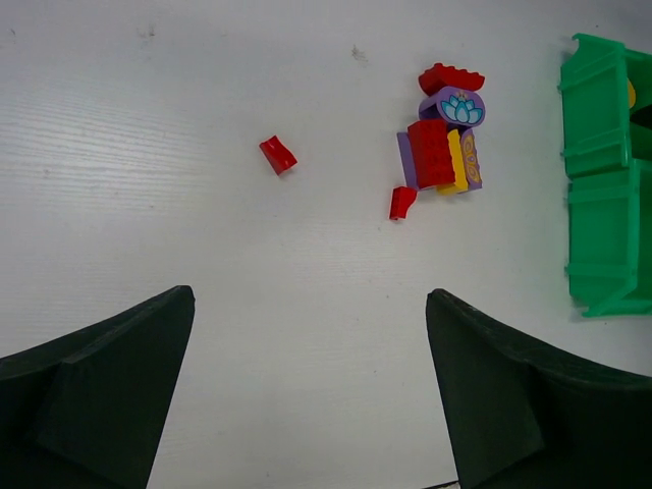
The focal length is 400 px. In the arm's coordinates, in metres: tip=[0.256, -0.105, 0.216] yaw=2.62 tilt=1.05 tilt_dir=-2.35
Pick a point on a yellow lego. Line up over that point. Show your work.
Yellow lego: pixel (460, 185)
Spot straight below the gripper: (220, 294)
Error right in the picture ~ 0.227 m
Error up in the picture ~ 0.109 m
Picture right, in the arm's axes = (cos(yaw), sin(yaw)) = (cos(2.62), sin(2.62)) = (-0.867, 0.498)
Picture up, in the arm's axes = (-sin(yaw), cos(yaw)) = (-0.498, -0.867)
Move = error right * picture right + error up * picture up = 0.227 * (-0.867, 0.498) + 0.109 * (-0.498, -0.867) = (-0.251, 0.019) m
Goal = tip + move = (0.256, -0.105) + (-0.251, 0.019) = (0.005, -0.086) m
Length of the move = sqrt((-0.251)**2 + 0.019**2) = 0.252 m
Lined up already (within 0.02 m)? 0.252 >= 0.02, so no
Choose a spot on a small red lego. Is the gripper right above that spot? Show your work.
Small red lego: pixel (281, 160)
Spot straight below the gripper: (220, 294)
Error right in the picture ~ 0.046 m
Error up in the picture ~ 0.116 m
Picture right, in the arm's axes = (cos(yaw), sin(yaw)) = (cos(2.62), sin(2.62)) = (-0.867, 0.498)
Picture up, in the arm's axes = (-sin(yaw), cos(yaw)) = (-0.498, -0.867)
Move = error right * picture right + error up * picture up = 0.046 * (-0.867, 0.498) + 0.116 * (-0.498, -0.867) = (-0.098, -0.078) m
Goal = tip + move = (0.256, -0.105) + (-0.098, -0.078) = (0.158, -0.183) m
Length of the move = sqrt((-0.098)**2 + (-0.078)**2) = 0.125 m
Lined up (within 0.02 m)? 0.125 >= 0.02, so no
